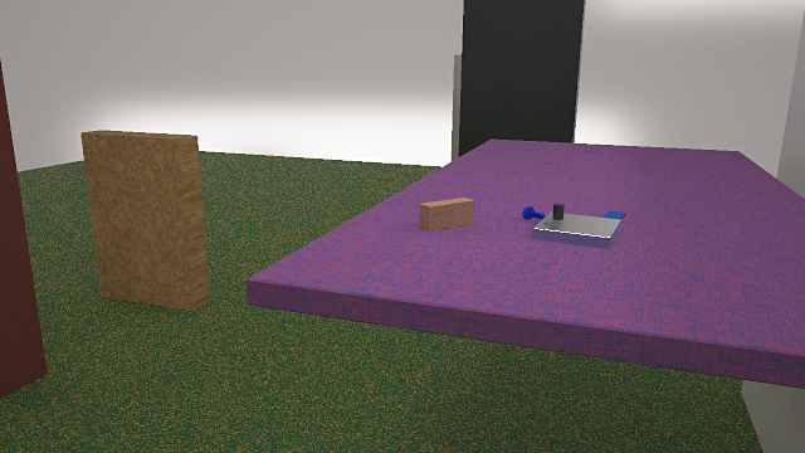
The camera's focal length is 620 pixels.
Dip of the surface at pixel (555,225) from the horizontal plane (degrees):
3
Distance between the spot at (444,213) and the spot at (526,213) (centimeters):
13
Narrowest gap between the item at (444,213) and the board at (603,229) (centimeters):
9
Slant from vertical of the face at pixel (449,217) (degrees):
0
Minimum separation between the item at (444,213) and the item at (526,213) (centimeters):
8
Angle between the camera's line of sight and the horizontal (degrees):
15
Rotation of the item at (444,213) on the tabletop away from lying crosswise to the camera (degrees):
34
